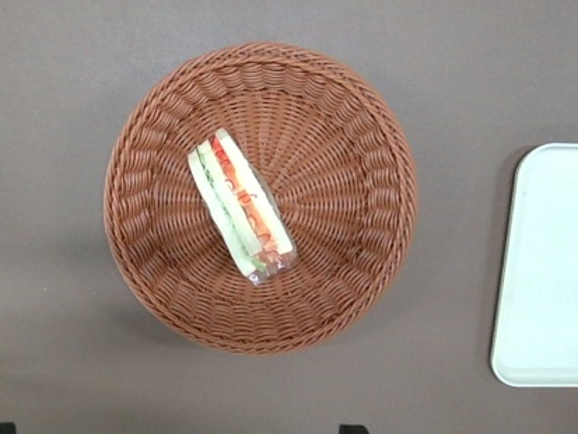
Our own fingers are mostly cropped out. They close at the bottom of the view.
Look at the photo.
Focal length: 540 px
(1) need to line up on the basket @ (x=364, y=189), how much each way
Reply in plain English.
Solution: For the TCP to aim directly at the basket, the required in-plane correction is 157 millimeters right and 58 millimeters up.
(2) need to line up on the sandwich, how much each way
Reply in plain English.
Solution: For the TCP to aim directly at the sandwich, the required in-plane correction is 32 millimeters right and 46 millimeters up.
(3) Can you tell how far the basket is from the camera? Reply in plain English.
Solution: The photo places the basket at a depth of 544 millimeters.
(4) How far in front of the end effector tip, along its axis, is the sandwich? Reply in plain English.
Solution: The forward offset of the sandwich from the gripper's fingertips along the approach axis is 319 millimeters.
